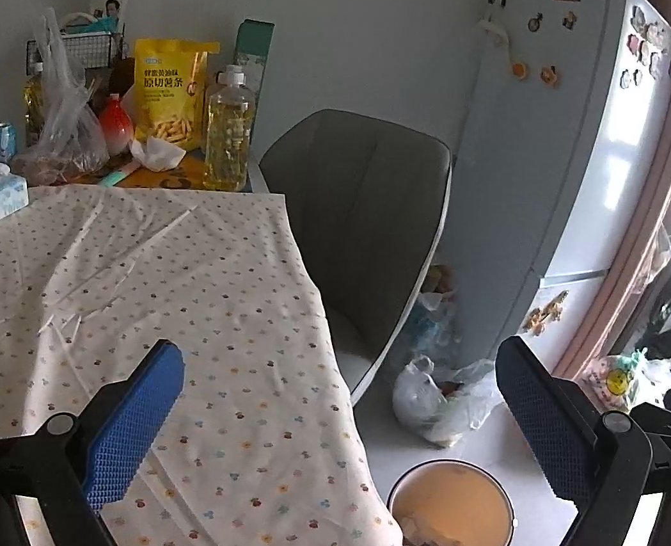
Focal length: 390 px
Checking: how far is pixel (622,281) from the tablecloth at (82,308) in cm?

approx. 149.5 centimetres

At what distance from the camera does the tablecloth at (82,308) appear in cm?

approx. 38.2 centimetres

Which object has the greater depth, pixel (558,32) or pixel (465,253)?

pixel (465,253)

